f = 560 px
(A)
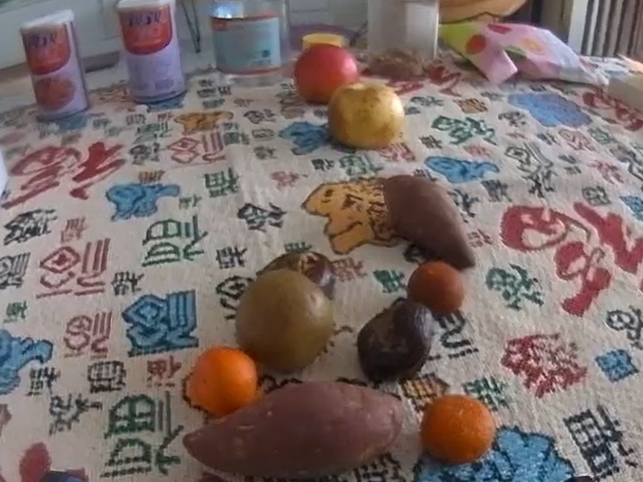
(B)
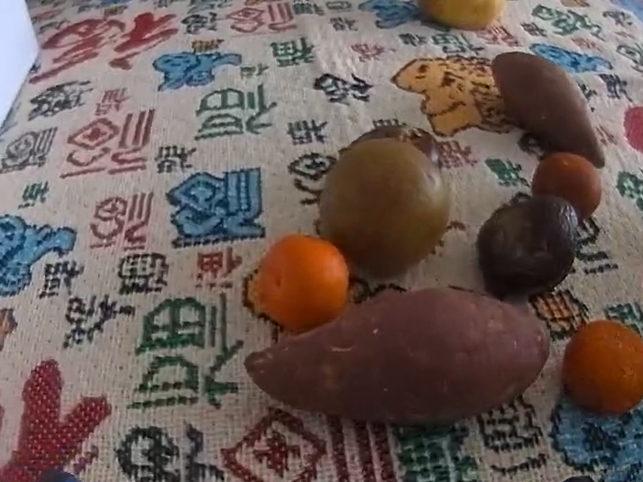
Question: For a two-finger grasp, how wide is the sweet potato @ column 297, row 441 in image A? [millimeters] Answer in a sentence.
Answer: It's about 41 millimeters across.

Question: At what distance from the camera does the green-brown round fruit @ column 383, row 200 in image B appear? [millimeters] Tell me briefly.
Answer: Close to 188 millimeters.

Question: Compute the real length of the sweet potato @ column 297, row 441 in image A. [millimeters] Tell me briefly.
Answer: Best guess, 97 millimeters.

